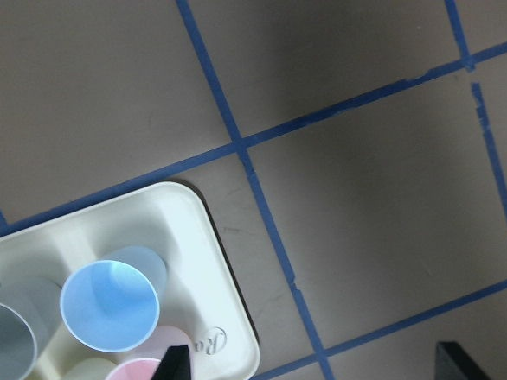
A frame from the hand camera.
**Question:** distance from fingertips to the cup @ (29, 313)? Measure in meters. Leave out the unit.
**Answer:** 0.281

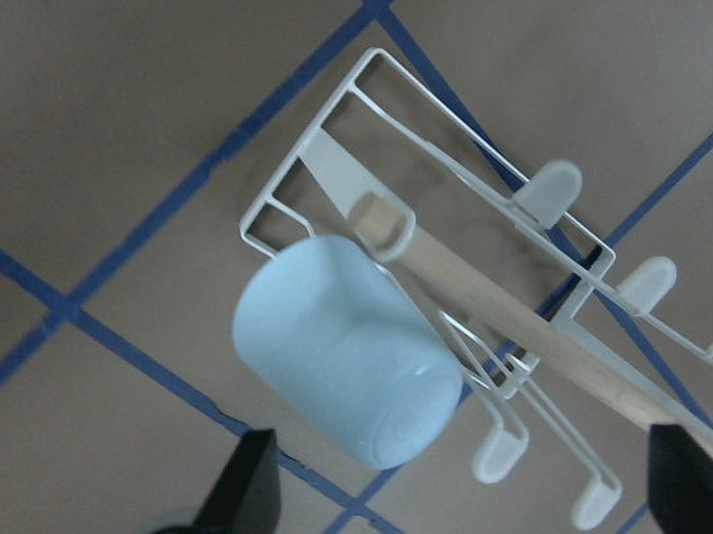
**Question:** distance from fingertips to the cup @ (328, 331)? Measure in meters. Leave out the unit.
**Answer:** 0.079

